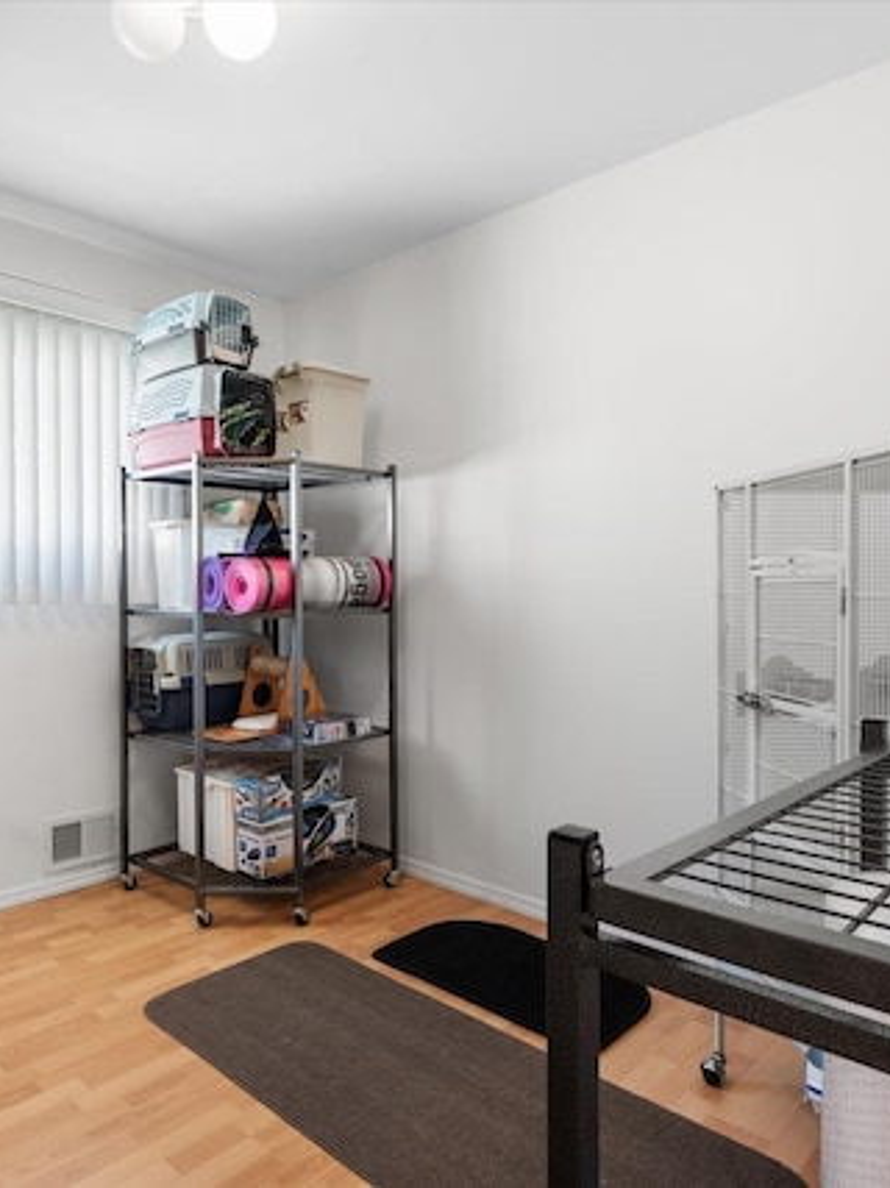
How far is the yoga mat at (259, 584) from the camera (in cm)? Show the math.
Edges: (223, 583), (295, 583)
Physical size ≈ 23.4 cm
Size in pixels = 295 - 223 = 72 px
Focal length ≈ 850 px
Depth = focal length × physical size / size in pixels = 850 × 23.4 / 72 = 276.2 cm
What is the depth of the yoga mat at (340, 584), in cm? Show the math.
Edges: (299, 581), (393, 581)
Physical size ≈ 32.6 cm
Size in pixels = 393 - 299 = 94 px
Depth = focal length × physical size / size in pixels = 850 × 32.6 / 94 = 294.8 cm
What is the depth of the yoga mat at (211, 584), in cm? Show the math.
Edges: (213, 556), (213, 613)
Physical size ≈ 18.8 cm
Size in pixels = 613 - 556 = 57 px
Depth = focal length × physical size / size in pixels = 850 × 18.8 / 57 = 280.4 cm
